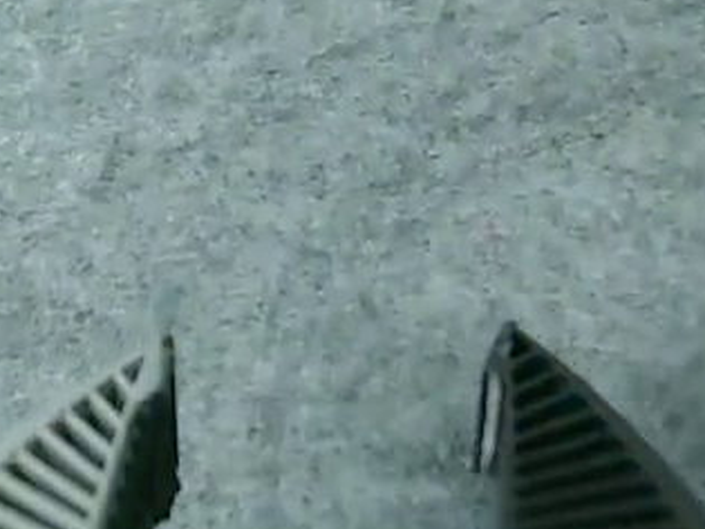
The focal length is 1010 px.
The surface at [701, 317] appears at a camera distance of 0.20 meters.
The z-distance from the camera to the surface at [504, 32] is 0.24 meters.
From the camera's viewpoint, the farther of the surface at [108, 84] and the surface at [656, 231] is the surface at [108, 84].
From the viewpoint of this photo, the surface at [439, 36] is 0.25 meters away.
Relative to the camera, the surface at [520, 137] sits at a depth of 0.23 meters.
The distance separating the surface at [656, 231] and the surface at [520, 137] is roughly 0.04 meters.
